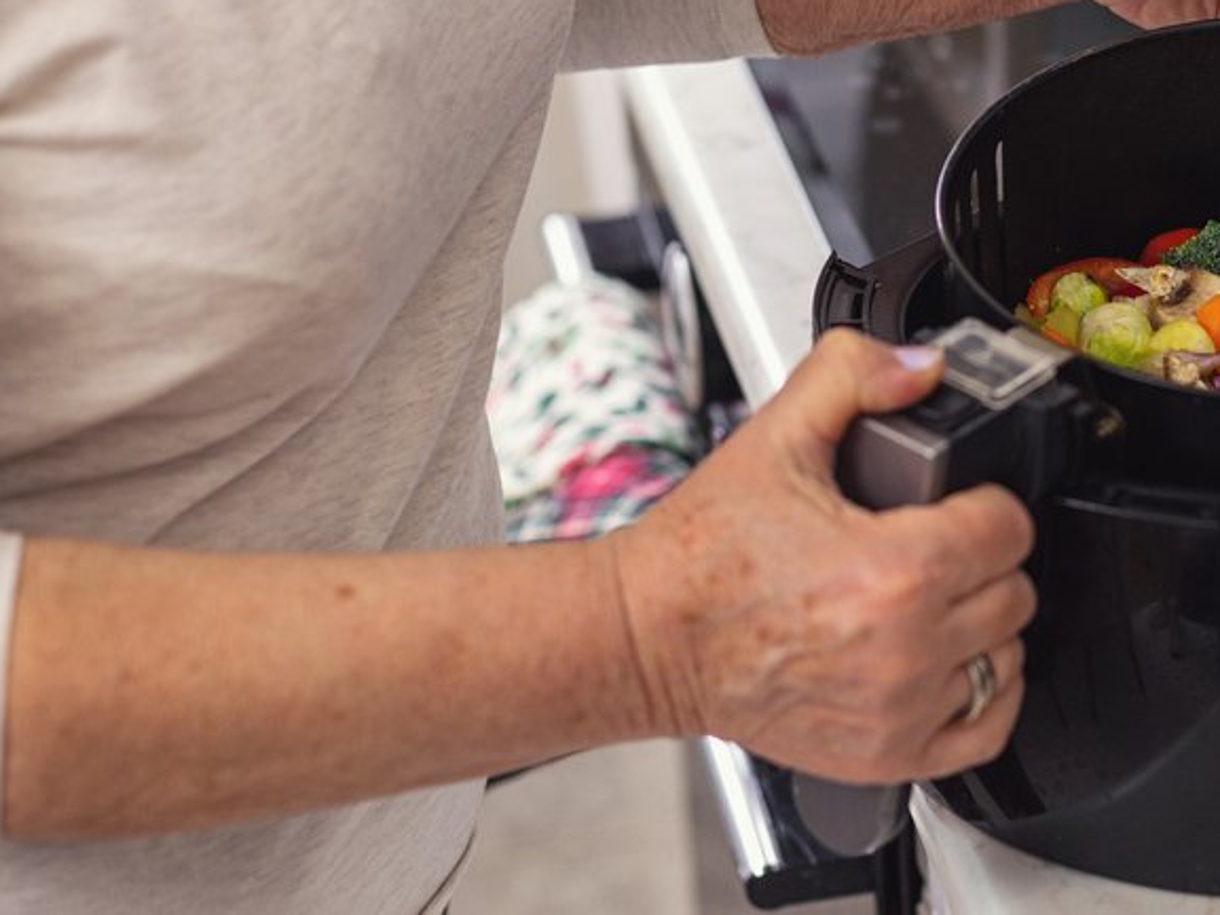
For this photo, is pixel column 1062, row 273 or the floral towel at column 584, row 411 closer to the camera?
Pretty sure it's pixel column 1062, row 273.
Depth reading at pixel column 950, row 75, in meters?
I'd estimate 1.58 meters.
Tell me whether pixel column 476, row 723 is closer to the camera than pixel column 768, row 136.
yes
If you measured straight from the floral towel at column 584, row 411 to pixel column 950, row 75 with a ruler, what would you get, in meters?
About 0.21 meters, straight-line.
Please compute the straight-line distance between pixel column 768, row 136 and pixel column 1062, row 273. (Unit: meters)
Around 0.36 meters, point to point.
